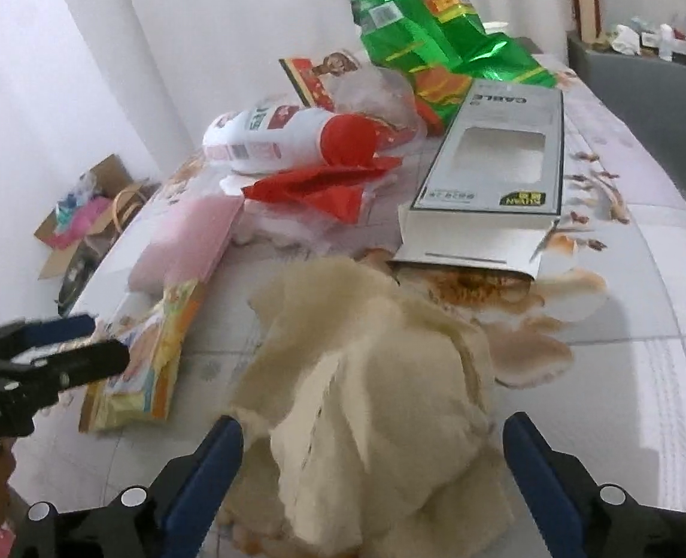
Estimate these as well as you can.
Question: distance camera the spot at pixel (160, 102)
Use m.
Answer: 1.084

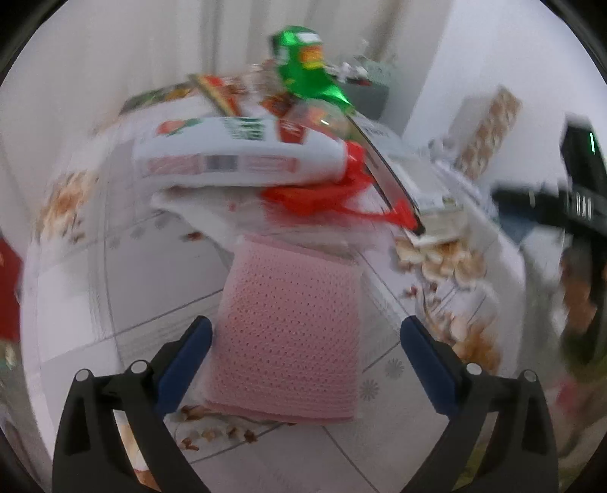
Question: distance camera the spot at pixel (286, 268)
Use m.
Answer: 0.143

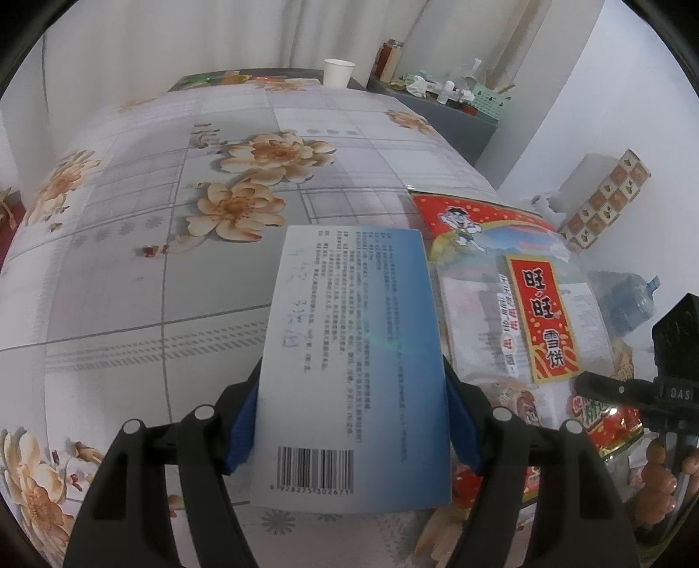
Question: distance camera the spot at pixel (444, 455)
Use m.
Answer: 0.078

